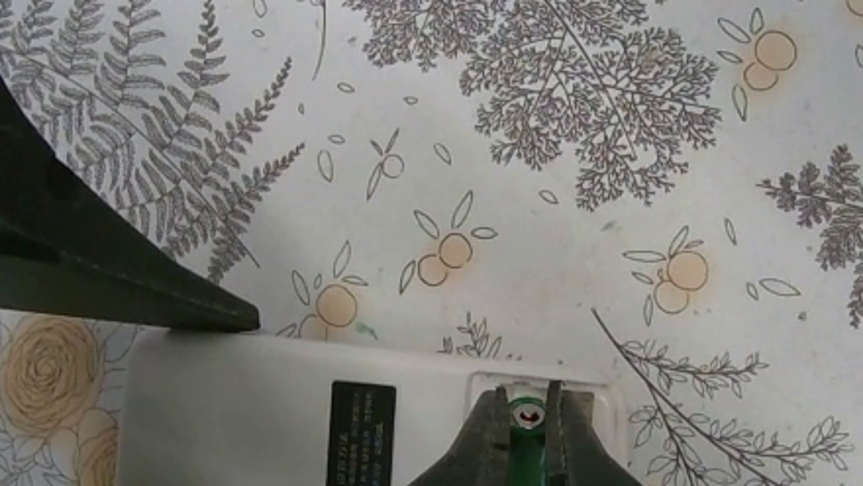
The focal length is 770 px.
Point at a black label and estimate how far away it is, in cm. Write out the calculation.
Location: (361, 420)
Edge pixels: (329, 457), (392, 461)
Span in the image = sqrt((392 - 329)^2 + (461 - 457)^2) = 63 px
Physical span ≈ 1.6 cm
Distance = focal length * physical span / span in the image = 770 * 1.6 / 63 = 19.6 cm
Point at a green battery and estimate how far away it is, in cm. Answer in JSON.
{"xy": [526, 449], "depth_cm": 13.1}
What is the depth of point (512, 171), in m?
0.204
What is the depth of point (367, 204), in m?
0.213
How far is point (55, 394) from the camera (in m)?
0.230
